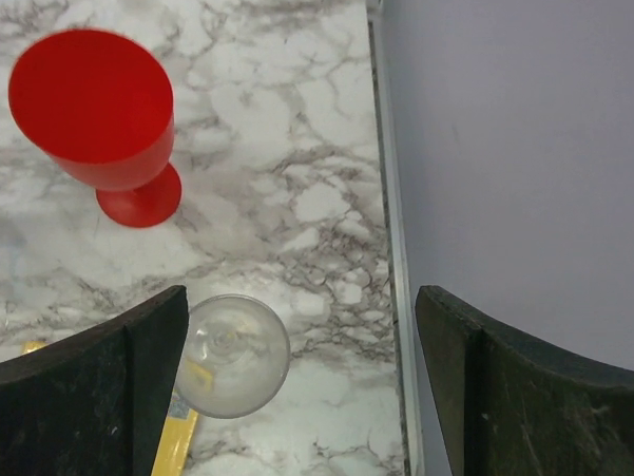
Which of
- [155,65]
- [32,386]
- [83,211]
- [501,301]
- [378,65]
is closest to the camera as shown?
[32,386]

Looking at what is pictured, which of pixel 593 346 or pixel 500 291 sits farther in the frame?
pixel 500 291

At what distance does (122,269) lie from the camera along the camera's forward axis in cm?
37.1

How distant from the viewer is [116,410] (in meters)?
0.095

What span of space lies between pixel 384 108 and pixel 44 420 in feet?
1.513

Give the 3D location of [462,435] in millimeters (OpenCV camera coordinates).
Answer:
(37, 51, 105)

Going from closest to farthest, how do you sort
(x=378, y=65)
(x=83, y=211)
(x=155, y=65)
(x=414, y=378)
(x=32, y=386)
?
(x=32, y=386), (x=155, y=65), (x=83, y=211), (x=414, y=378), (x=378, y=65)

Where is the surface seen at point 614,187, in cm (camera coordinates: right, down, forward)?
(17.3, -3.0, 23.8)

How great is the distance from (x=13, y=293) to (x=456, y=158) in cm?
40.5

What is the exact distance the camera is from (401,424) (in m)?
0.409

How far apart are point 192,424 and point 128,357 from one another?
0.934 feet

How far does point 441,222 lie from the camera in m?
0.412

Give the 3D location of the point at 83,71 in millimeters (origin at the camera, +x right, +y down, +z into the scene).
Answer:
(-139, -99, 247)

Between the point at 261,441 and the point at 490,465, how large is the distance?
32.6 cm

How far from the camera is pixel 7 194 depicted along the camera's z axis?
358 mm

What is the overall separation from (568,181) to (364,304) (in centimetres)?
21.8

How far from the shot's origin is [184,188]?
0.397 m

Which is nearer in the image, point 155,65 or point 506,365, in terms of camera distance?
point 506,365

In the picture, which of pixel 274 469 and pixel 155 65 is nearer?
pixel 155 65

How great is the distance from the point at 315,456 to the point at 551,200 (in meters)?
0.298

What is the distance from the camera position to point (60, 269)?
358 millimetres

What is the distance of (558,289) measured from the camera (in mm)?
276

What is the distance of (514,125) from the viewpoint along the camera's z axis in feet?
1.035
